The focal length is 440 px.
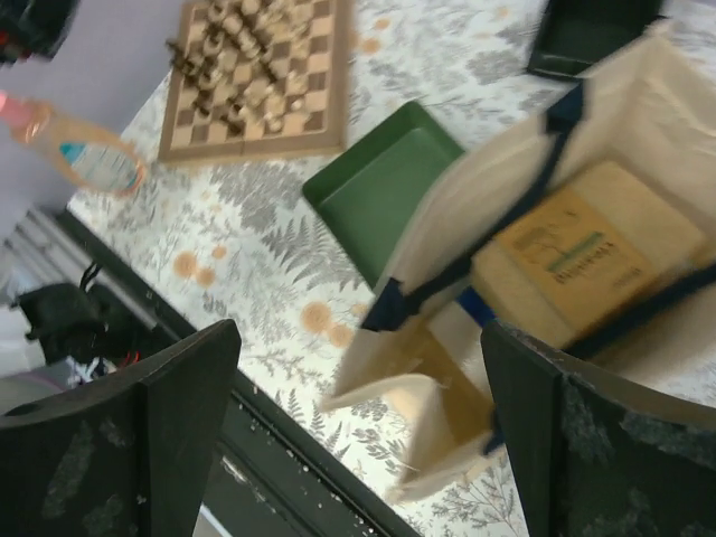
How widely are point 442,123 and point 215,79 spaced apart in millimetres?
349

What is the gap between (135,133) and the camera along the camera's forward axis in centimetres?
70.4

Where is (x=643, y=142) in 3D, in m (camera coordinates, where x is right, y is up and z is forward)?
(0.216, 0.100, 0.332)

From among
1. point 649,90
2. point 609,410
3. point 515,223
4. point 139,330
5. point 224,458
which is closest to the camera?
point 609,410

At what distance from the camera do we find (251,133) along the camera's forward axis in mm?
615

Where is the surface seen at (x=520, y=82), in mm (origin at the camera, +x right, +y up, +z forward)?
(204, 246, 560)

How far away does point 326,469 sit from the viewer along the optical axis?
0.51m

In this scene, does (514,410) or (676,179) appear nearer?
(514,410)

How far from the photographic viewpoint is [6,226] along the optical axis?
2.344ft

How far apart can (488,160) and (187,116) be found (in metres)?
0.52

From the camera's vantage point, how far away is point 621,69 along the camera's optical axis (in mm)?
286

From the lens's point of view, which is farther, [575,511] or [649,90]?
[649,90]

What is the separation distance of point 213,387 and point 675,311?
359 mm

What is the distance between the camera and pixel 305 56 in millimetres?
621

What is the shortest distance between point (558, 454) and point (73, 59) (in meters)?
0.81

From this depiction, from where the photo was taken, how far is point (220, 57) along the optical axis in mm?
662

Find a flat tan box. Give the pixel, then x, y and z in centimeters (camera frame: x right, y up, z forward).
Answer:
[582, 252], at (17.5, 1.7, 34.7)

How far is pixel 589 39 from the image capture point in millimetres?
544
